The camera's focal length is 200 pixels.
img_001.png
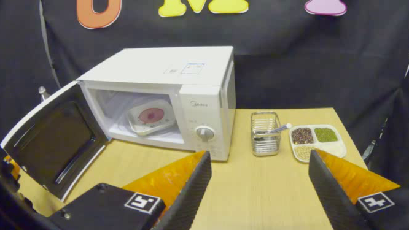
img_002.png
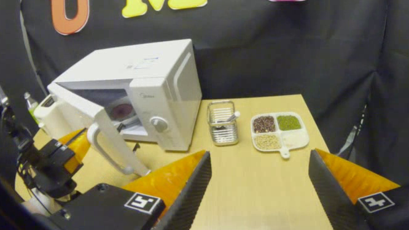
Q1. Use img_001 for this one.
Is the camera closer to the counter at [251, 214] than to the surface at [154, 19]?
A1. yes

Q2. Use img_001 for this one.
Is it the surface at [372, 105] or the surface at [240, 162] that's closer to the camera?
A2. surface at [240, 162]

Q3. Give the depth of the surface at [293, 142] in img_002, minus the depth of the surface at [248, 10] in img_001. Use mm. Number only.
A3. -119

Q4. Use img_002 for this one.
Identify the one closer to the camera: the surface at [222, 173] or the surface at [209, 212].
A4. surface at [209, 212]

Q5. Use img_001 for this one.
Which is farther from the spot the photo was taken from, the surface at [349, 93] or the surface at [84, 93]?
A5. surface at [349, 93]

